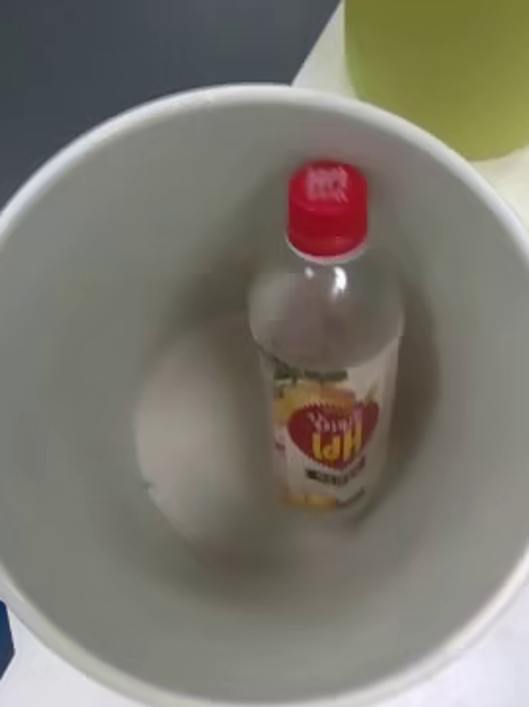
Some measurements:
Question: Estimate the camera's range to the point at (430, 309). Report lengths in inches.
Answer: 13.4

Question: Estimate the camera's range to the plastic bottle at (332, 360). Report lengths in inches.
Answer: 12.6

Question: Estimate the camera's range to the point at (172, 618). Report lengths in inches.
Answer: 12.2

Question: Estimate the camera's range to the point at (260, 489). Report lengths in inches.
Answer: 17.6

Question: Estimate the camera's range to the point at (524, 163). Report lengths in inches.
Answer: 20.2

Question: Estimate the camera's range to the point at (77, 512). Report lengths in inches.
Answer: 13.0

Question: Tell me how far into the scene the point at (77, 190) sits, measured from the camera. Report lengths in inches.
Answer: 10.7

